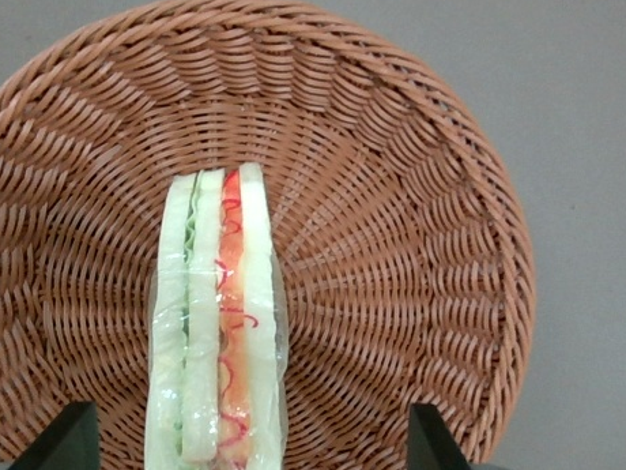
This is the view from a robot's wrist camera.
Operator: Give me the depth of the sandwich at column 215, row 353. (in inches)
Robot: 7.9 in, roughly.
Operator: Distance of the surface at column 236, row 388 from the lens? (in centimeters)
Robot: Looks like 19.5 cm.
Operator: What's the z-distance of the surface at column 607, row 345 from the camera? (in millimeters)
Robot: Somewhere near 326 mm.
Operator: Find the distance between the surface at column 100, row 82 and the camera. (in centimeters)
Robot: 24.8 cm, roughly.
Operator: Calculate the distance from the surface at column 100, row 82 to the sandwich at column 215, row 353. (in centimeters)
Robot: They're about 14.2 cm apart.
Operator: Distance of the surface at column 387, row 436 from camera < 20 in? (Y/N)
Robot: Y
